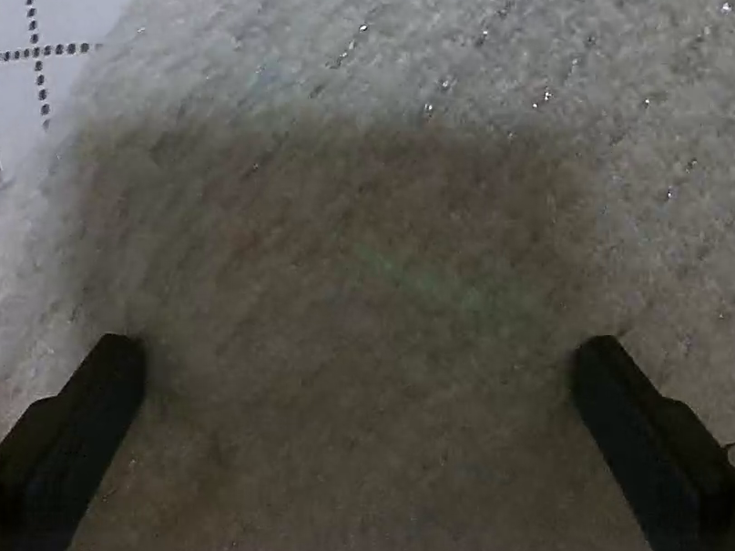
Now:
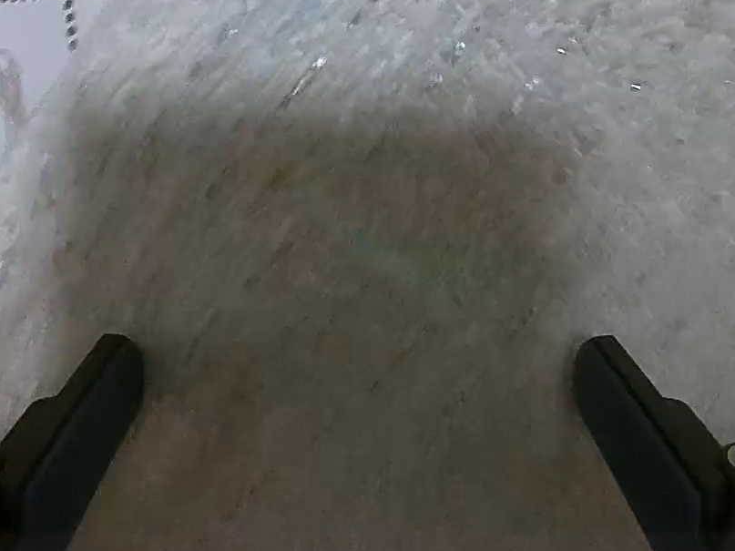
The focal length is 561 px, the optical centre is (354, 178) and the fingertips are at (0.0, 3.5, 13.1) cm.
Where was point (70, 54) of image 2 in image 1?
[43, 116]
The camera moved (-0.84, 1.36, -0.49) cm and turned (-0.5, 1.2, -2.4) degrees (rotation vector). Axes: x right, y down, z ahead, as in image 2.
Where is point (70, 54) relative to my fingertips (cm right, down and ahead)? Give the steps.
Match in image 1: (43, 116)
Lens distortion: too large to triangulate
Depth ~ 13.9 cm
Right of the camera ~ -7.9 cm
Down from the camera ~ -3.5 cm
Offset = (right, down, depth) - fingertips = (-7.9, -3.5, 13.9) - (0.0, 3.5, 13.1) = (-7.9, -7.0, 0.8) cm
Between the fingers? no
